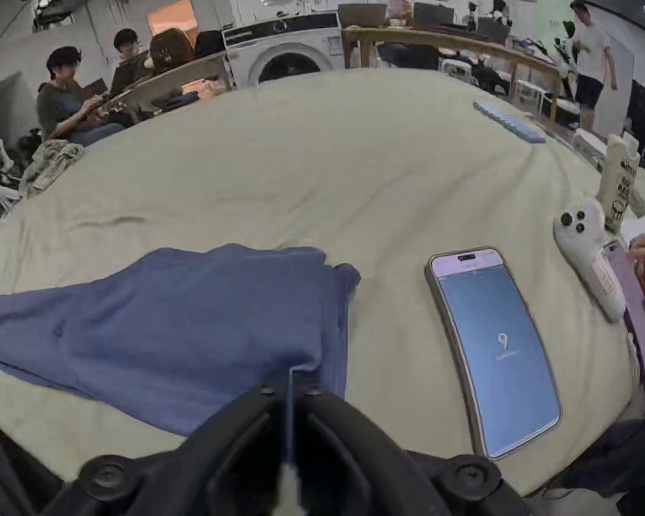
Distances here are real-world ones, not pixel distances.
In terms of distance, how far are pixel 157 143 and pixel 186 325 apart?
558 millimetres

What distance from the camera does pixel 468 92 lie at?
0.57 meters

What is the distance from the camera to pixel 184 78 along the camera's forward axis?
1.07 metres

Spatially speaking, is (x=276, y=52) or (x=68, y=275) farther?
(x=276, y=52)

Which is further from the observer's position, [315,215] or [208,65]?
[208,65]

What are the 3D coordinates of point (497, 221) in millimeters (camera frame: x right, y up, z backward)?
(179, 37, -219)

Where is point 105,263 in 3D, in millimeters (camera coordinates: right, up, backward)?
(-251, -6, -222)

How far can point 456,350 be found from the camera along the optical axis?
145 mm

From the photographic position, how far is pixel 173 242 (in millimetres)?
232

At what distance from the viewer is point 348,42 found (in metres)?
0.99

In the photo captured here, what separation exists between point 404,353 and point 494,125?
1.659 feet

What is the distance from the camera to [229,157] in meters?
0.35

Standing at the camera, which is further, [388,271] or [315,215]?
[315,215]

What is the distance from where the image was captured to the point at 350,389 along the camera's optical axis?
14.0 centimetres

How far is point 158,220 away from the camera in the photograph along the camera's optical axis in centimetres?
26.2

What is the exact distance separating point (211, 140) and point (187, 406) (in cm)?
44.8

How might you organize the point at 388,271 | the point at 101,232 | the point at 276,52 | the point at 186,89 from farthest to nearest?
the point at 186,89, the point at 276,52, the point at 101,232, the point at 388,271

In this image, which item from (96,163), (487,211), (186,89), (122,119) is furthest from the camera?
(186,89)

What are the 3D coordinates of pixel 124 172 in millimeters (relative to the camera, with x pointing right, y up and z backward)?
(-401, 182, -395)

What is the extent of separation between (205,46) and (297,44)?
549mm

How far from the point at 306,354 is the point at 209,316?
63mm

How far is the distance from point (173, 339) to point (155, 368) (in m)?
0.02

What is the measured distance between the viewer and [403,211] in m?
0.24
